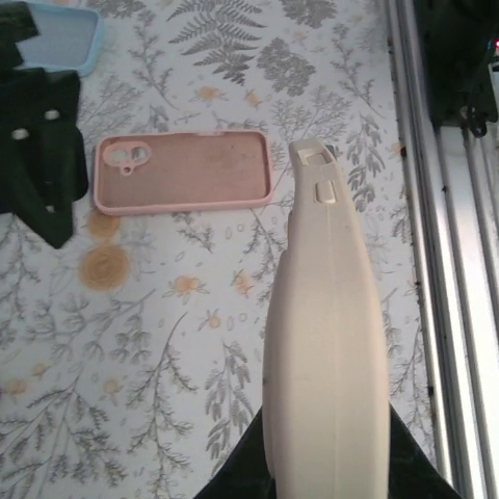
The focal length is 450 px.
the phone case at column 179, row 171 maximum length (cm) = 16
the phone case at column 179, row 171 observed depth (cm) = 40
